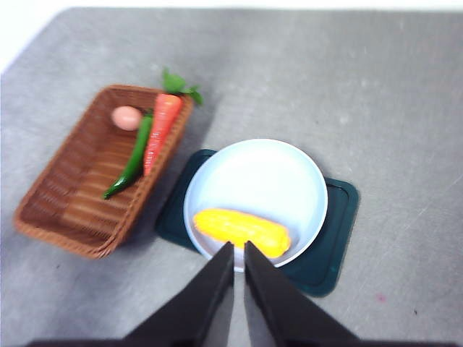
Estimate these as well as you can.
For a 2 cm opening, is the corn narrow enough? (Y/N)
N
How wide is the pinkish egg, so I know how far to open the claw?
I'd put it at 5.0 cm.
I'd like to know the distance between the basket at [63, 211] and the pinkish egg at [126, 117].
About 18.6 cm.
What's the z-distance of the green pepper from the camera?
Close to 51.4 cm.
